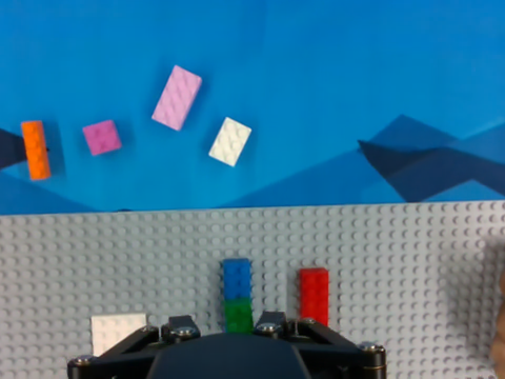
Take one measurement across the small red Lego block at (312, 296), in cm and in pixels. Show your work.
True size ≈ 1.7 cm
Endpoints: (300, 296), (328, 296)
Size in the image = 328 − 300 = 28 px
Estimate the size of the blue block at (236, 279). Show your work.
True size ≈ 2.4 cm
Endpoints: (236, 259), (236, 298)
Size in the image = 298 − 259 = 39 px
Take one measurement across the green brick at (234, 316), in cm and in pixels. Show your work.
True size ≈ 1.6 cm
Endpoints: (225, 317), (252, 315)
Size in the image = √((252 − 225)² + (317 − 315)²) = 27 px
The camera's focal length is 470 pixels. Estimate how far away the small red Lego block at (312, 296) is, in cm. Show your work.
Distance from the camera = focal length × true size ÷ size in the image = 470 × 1.7 ÷ 28 = 28.5 cm
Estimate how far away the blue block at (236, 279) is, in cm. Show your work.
Distance from the camera = focal length × true size ÷ size in the image = 470 × 2.4 ÷ 39 = 28.9 cm
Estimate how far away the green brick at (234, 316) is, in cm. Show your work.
Distance from the camera = focal length × true size ÷ size in the image = 470 × 1.6 ÷ 27 = 27.9 cm
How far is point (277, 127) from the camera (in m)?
0.283
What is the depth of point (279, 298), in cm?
29.9
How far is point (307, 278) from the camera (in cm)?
28.8
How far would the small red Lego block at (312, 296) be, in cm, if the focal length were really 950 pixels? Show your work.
Distance from the camera = focal length × true size ÷ size in the image = 950 × 1.7 ÷ 28 = 57.7 cm
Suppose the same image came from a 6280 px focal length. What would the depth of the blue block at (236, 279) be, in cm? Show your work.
Distance from the camera = focal length × true size ÷ size in the image = 6280 × 2.4 ÷ 39 = 386.5 cm
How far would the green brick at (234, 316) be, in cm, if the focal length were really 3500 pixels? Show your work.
Distance from the camera = focal length × true size ÷ size in the image = 3500 × 1.6 ÷ 27 = 207.4 cm
